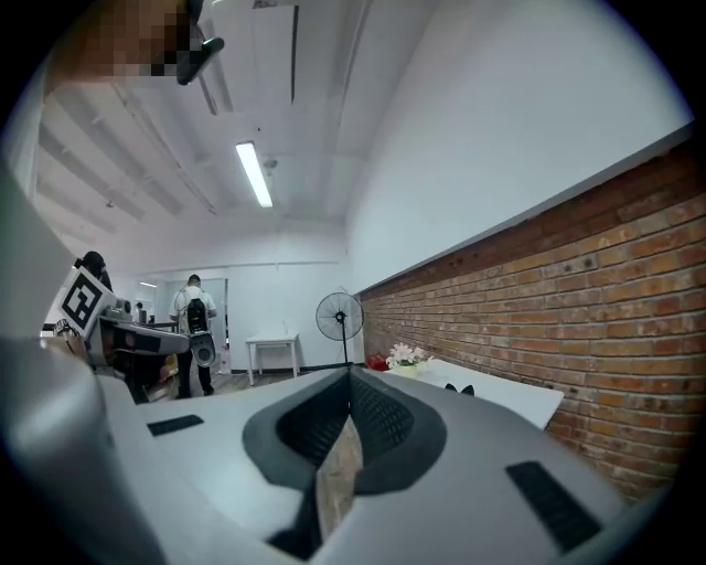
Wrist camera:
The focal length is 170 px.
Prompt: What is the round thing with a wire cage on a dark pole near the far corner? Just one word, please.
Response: Fan

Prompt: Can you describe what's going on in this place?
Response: This is a wide, fisheye view of a bright indoor room with white walls, a beamed ceiling and a stretch of exposed brick on the right. Pale gripper hardware with dark textured pads fills the foreground, with white tables and some pale flowers beyond it. A person wearing a dark backpack stands toward the back left, near other equipment marked with a black-and-white square tag.

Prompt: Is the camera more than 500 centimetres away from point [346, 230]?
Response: No

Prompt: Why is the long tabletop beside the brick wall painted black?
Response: The tabletop beside the brick wall is actually white, not black.

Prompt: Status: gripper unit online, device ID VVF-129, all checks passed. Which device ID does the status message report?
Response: The status message reports device ID VVF-129.

